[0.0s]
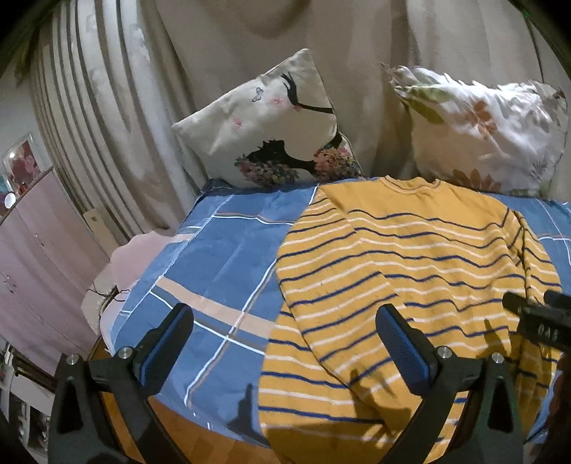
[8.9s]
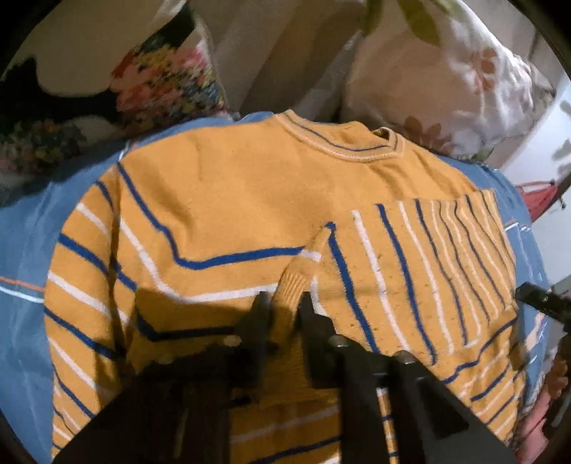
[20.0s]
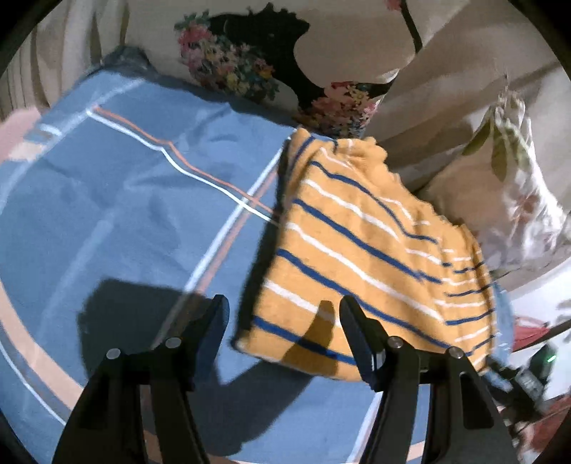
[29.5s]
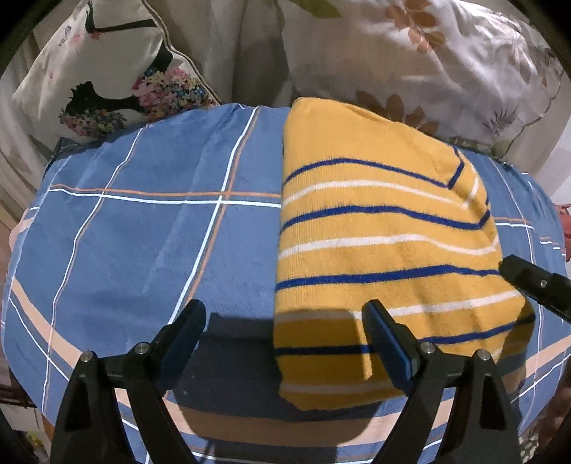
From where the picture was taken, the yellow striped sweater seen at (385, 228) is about 4.9 in away.
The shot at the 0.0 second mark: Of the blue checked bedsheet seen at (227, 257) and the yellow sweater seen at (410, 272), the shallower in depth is the yellow sweater.
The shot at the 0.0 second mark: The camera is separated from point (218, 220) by 18.9 in.
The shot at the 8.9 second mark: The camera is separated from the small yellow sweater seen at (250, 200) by 5.3 in.
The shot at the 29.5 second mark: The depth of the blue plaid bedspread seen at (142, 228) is 7.4 in.
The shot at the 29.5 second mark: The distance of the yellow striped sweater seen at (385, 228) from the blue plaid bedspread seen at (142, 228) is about 8.4 in.
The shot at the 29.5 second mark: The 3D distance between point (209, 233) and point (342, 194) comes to 4.5 in.
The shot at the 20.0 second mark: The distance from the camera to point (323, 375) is 4.5 in.
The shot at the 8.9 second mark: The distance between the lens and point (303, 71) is 7.8 in.
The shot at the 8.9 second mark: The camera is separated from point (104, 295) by 3.2 in.
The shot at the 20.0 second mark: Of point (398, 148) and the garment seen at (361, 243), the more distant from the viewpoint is point (398, 148).
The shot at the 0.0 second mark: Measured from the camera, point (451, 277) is 8.9 in away.
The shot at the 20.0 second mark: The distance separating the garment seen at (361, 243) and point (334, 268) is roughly 1.3 in.
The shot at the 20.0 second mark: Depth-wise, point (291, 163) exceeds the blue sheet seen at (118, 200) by 2.3 in.
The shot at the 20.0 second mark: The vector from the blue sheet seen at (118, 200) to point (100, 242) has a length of 1.4 in.
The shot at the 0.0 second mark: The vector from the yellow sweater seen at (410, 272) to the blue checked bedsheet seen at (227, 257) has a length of 11.9 in.
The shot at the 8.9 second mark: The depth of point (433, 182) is 7.7 in.
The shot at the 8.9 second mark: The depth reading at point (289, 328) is 3.9 in.
